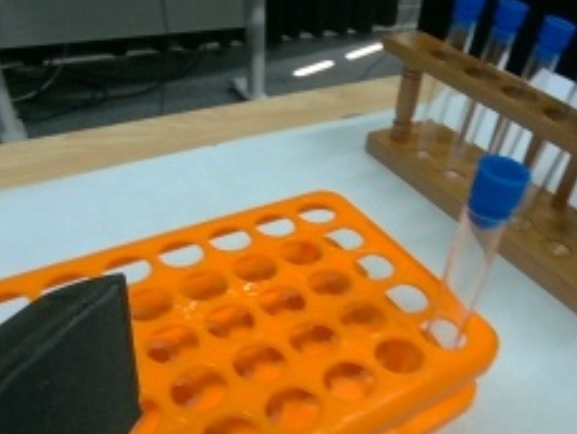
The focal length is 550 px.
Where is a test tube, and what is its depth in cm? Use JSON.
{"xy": [500, 180], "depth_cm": 16.1}
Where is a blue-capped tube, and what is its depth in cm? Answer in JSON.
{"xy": [512, 11], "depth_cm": 30.0}
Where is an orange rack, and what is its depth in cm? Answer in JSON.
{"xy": [301, 382], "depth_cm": 18.5}
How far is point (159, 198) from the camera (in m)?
0.34
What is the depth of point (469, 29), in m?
0.32
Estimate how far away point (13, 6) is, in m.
1.37
